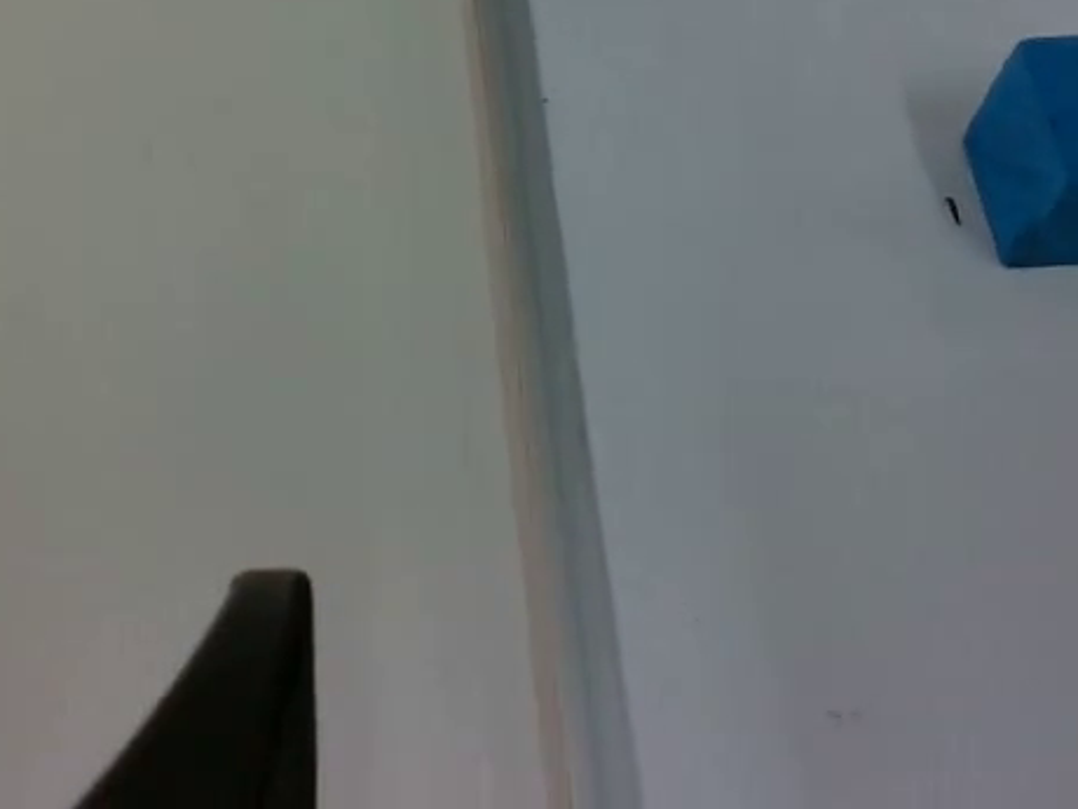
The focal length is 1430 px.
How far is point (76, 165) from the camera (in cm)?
45.8
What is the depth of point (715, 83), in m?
0.474
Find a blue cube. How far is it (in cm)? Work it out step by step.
Position in the image: (1039, 148)
Endpoints: (1028, 38), (1028, 266)
Apparent span = 266 - 38 = 228 px
True span ~ 6.8 cm
Depth = focal length * true span / apparent span = 1430 * 6.8 / 228 = 42.6 cm
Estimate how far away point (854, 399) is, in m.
0.416
